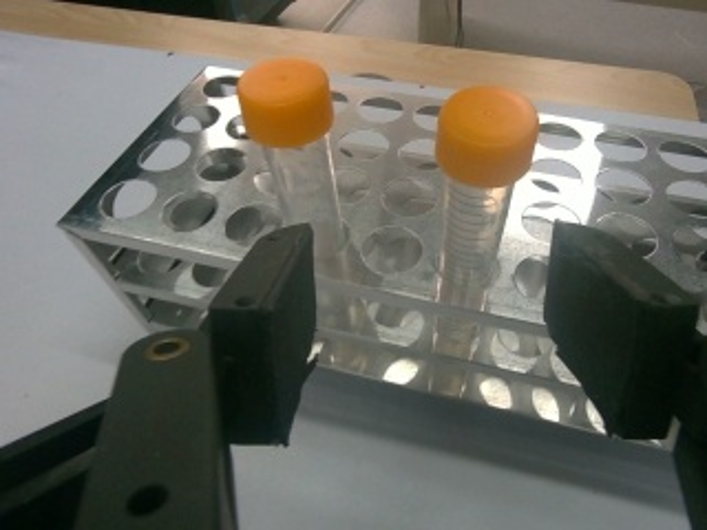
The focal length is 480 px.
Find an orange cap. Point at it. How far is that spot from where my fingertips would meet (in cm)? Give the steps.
Where the fingertips would meet: pixel (435, 293), depth ~ 11.2 cm
Orange cap: pixel (286, 100), depth ~ 10.1 cm
Ahead = object depth - fingertip depth = 10.1 - 11.2 = -1.1 cm
Right of the fingertips ~ -3.2 cm
Down from the fingertips ~ -4.1 cm
Total distance = sqrt(ahead**2 + right**2 + down**2) = sqrt((-1.1)**2 + (-3.2)**2 + (-4.1)**2) = 5.3 cm
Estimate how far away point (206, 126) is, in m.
0.19
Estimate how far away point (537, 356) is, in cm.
15.8
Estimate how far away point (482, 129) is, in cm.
9.4
